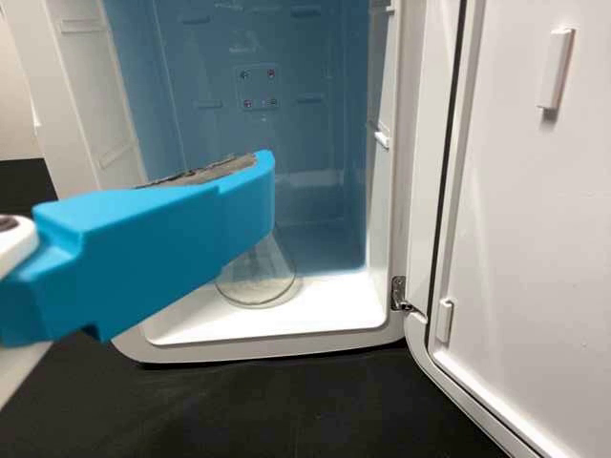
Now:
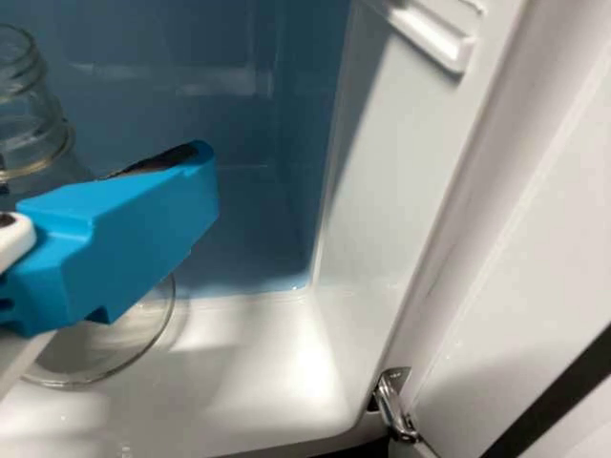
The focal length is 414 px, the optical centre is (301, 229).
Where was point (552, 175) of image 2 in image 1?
[417, 173]
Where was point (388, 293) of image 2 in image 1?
[386, 235]
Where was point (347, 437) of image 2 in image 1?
[387, 331]
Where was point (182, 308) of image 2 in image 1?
[299, 281]
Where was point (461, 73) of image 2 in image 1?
[388, 148]
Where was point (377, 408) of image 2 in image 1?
[395, 305]
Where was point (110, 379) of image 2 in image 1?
[267, 306]
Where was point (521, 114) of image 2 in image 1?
[406, 157]
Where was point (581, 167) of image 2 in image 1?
[421, 169]
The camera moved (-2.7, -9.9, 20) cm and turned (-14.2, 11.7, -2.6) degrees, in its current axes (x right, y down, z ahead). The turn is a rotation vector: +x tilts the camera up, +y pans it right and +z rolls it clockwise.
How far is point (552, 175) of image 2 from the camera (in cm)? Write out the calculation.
Same point in image 1: (417, 173)
Lens distortion: small
With the camera's turn undone = (417, 173) rotated by (14.2, -11.7, 2.6) degrees = (339, 70)
Shift in x = 339 − 552 = -213 px
Pixels from centre = 339 − 301 = 38 px
Depth = (focal length × move right − pixels from centre × move ahead) / shift = (414 × (-2.7) − 38 × 20) / (-213) = (-1117.8 − 760) / (-213) = -1877.8 / (-213) = 8.8 cm
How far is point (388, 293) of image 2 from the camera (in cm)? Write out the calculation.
Same point in image 1: (386, 235)
Lens distortion: small
With the camera's turn undone = (386, 235) rotated by (14.2, -11.7, 2.6) degrees = (303, 133)
Shift in y = 133 − 293 = -160 px
Pixels from centre = 133 − 229 = -96 px
Depth = (focal length × move down − pixels from centre × move ahead) / shift = (414 × (-9.9) − (-96) × 20) / (-160) = (-4098.6 − (-1920)) / (-160) = -2178.6 / (-160) = 13.6 cm
